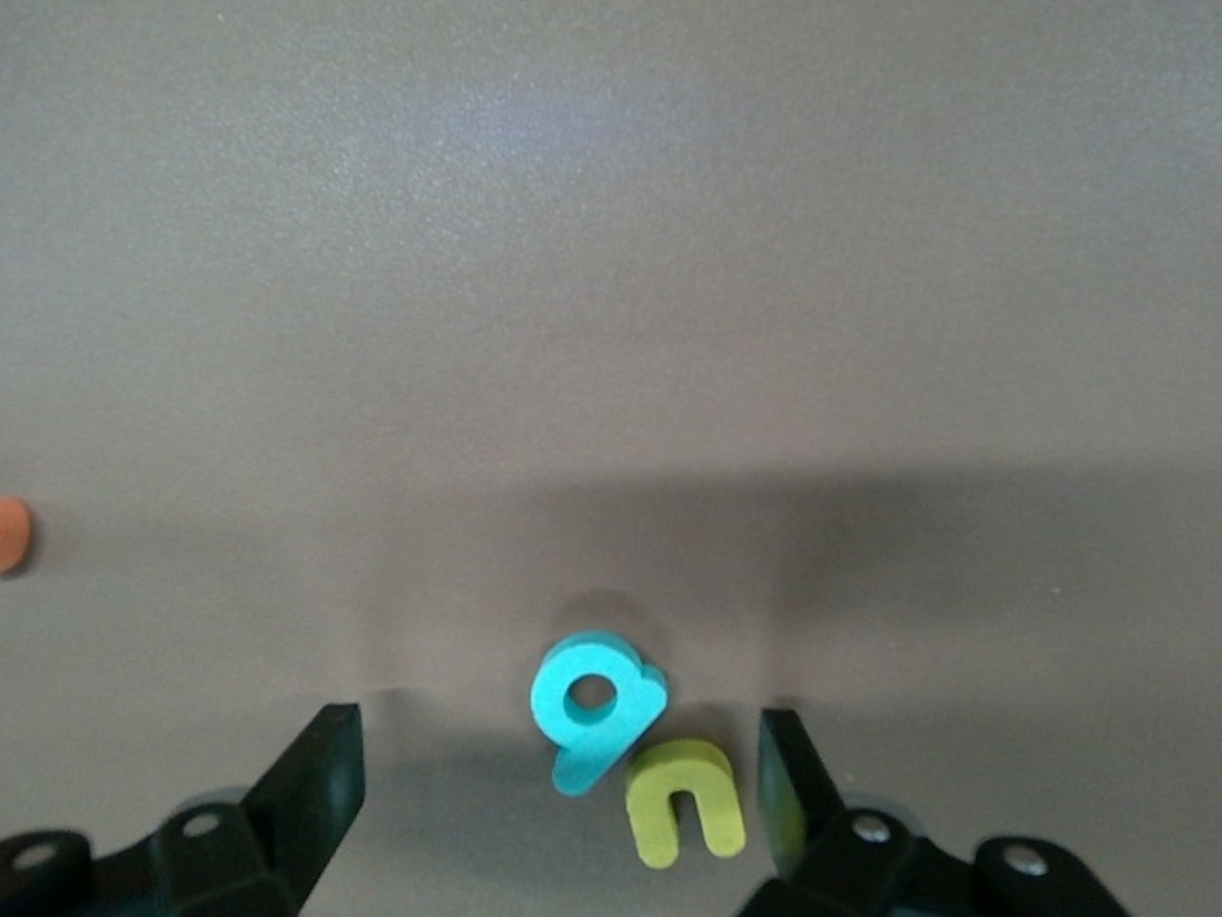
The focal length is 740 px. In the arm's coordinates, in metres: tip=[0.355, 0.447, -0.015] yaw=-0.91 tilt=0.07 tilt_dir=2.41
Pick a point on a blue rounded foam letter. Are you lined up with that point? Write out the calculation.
Blue rounded foam letter: at (596, 736)
Spot straight below the gripper: (567, 730)
Gap right in the picture ≈ 0.008 m
Gap up in the picture ≈ 0.004 m
Picture right, in the arm's axes = (cos(yaw), sin(yaw)) = (cos(-0.91), sin(-0.91)) = (0.614, -0.790)
Picture up, in the arm's axes = (-sin(yaw), cos(yaw)) = (0.790, 0.614)
Move = gap right × picture right + gap up × picture up = 0.008 × (0.614, -0.790) + 0.004 × (0.790, 0.614) = (0.008, -0.004) m
Target = tip + move = (0.355, 0.447) + (0.008, -0.004) = (0.363, 0.443) m
Distance to move = √(0.008² + (-0.004)²) = 0.009 m
Lined up (within 0.02 m)? 0.009 < 0.02, so yes
